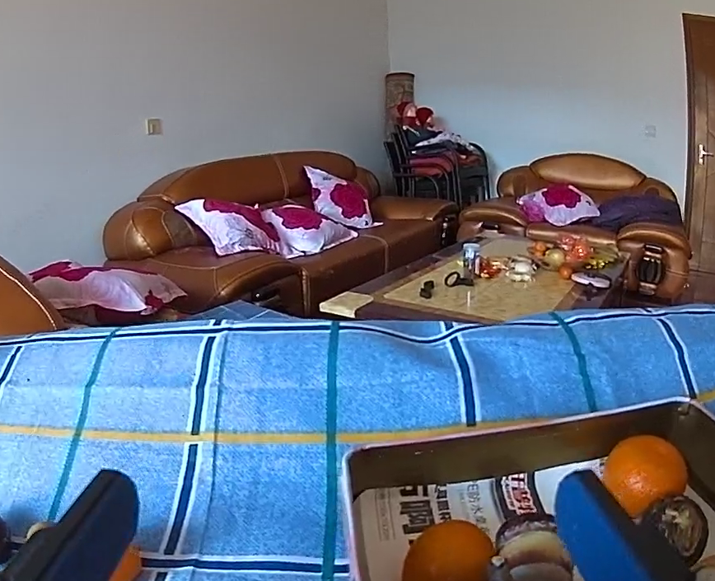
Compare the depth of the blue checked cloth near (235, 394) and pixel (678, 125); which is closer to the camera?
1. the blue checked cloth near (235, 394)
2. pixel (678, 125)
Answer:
1
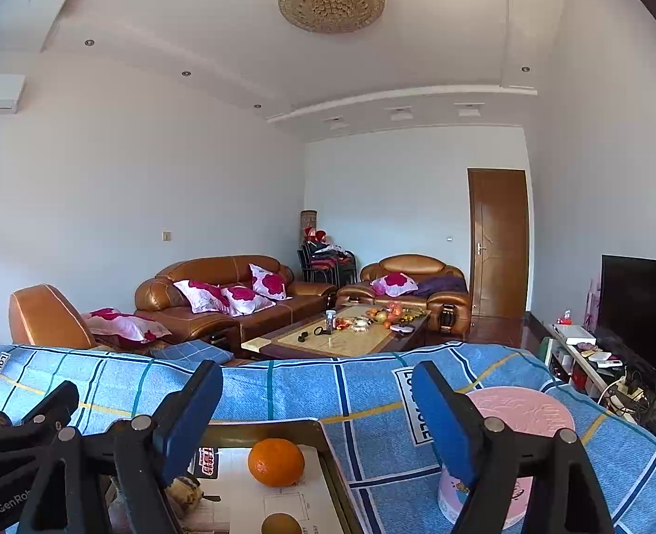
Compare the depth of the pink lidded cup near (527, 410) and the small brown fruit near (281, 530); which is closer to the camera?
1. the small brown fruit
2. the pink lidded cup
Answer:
1
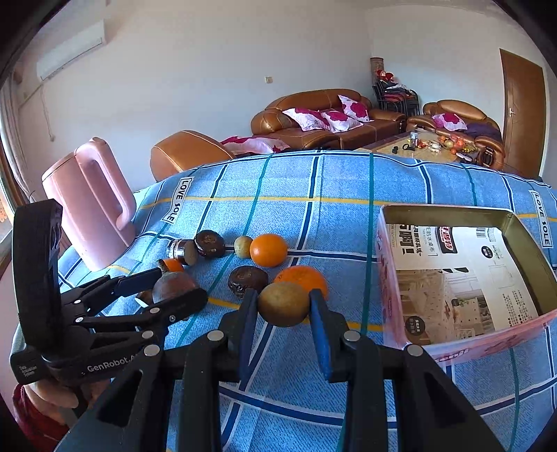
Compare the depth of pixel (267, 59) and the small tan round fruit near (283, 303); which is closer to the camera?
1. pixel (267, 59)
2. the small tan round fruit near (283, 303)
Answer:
2
